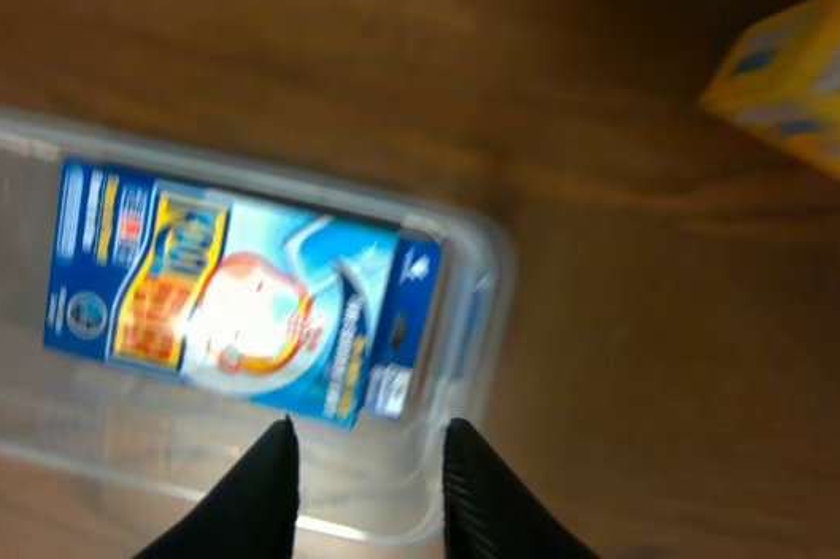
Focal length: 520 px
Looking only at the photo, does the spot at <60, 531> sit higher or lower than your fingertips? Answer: lower
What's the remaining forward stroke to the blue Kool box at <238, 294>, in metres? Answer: about 0.155 metres
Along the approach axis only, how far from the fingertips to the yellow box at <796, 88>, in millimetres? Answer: about 144 millimetres
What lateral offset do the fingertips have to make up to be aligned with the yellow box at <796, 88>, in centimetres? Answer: 16.9 centimetres to the right
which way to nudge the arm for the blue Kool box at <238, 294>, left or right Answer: left
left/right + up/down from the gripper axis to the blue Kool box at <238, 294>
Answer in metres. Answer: 0.066 metres to the left; 0.046 metres down
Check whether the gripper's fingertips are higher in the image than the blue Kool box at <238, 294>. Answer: no
